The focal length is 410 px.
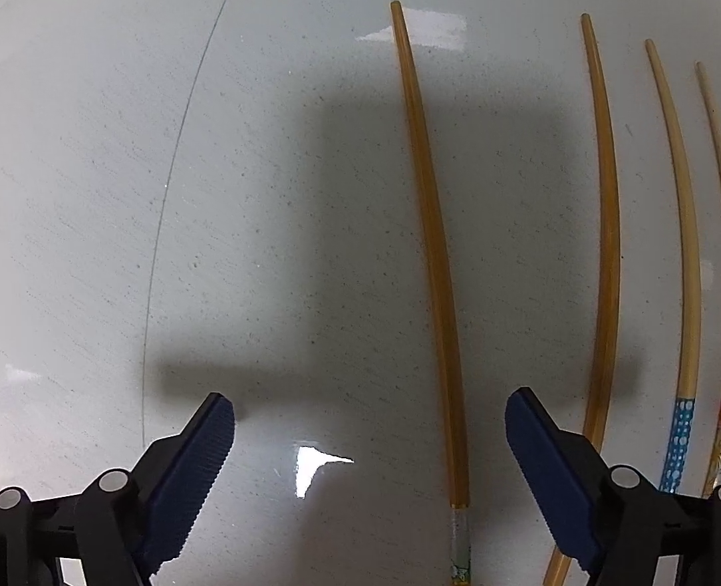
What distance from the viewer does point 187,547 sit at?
0.393ft

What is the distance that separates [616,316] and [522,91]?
0.285 feet

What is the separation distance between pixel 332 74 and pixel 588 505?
0.482 feet

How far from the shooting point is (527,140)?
0.414 feet

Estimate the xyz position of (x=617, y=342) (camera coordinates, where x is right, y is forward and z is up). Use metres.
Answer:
(0.088, 0.120, -0.017)

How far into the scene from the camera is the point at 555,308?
0.122 m

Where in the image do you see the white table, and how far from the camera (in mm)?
(40, 257), 130 mm

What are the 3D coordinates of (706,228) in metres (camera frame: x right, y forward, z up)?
(0.142, 0.122, 0.027)

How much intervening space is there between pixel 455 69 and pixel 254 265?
0.099 m

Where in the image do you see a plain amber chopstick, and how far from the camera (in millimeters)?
(432,257), 124 millimeters

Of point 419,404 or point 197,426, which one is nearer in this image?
point 197,426

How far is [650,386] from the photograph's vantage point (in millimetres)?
119

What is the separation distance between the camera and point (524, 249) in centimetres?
12.4

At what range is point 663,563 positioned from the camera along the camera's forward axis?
112 mm

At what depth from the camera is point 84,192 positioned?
131 millimetres

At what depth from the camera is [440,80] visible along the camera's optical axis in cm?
12.9

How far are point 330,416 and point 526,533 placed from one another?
0.082 metres

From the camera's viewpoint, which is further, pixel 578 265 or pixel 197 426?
pixel 578 265

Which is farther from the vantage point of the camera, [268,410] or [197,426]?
[268,410]
